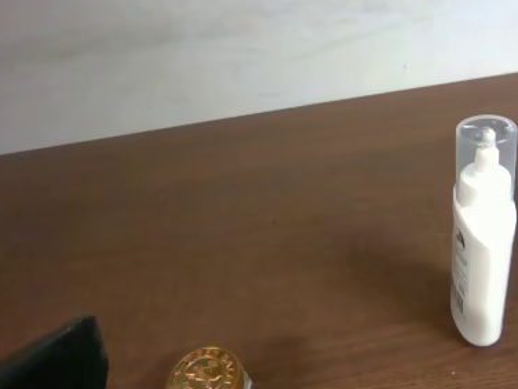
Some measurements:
[request] Which lateral direction should the end effector move to get clear of the bottle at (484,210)?
[reply] left
[request] From the camera's view, to reach the bottle, which way must the jar travel horizontally?
[reply] right
[request] With the jar as the fixed target, is the bottle moved down or up in the image?
[reply] down
[request] Advancing 20 cm: do the gripper fingertips stop short of the bottle?
[reply] no
